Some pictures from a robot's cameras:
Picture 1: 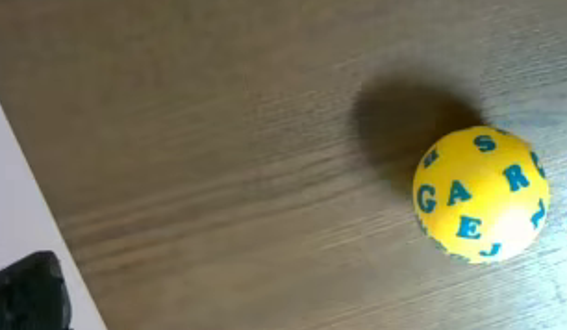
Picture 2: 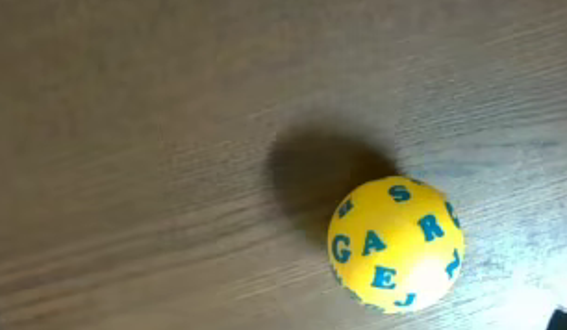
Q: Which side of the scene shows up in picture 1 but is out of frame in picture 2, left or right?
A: Left
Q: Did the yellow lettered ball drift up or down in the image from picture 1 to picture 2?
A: Down
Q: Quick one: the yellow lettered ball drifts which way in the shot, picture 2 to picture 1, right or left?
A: Right
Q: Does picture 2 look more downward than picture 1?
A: No
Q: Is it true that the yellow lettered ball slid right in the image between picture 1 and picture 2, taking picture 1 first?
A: No
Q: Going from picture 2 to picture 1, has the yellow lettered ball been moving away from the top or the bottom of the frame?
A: The bottom
